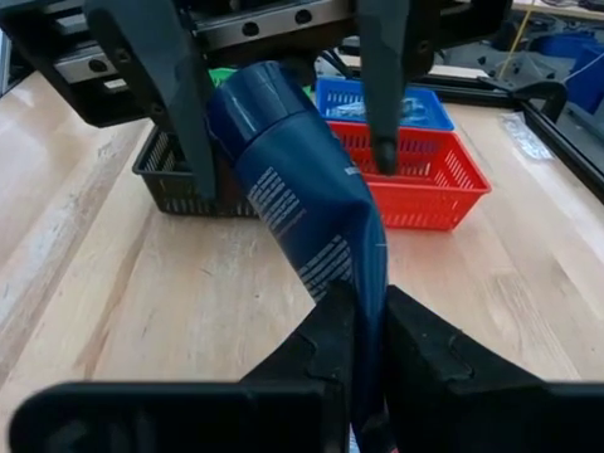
Depth estimate for the point at (0, 354), please. Tell me briefly.
Answer: About 10.1 inches.
Depth estimate for the point at (76, 57), please. Tell me briefly.
Answer: About 6.1 inches.
Depth estimate for the point at (122, 165), please. Tell me briefly.
Answer: About 16.7 inches.
Depth estimate for the point at (544, 71), please. Tell me briefly.
Answer: About 124.2 inches.
Depth estimate for the point at (269, 24), please. Tell me briefly.
Answer: About 6.0 inches.
Depth estimate for the point at (229, 325), please. Tell me briefly.
Answer: About 11.3 inches.
Depth reading at the point at (19, 184)? Tell me briefly.
Answer: Estimated at 15.2 inches.
distance the point at (544, 71) and the point at (0, 354)
Answer in a sentence.
Answer: It comes to 150.7 inches.
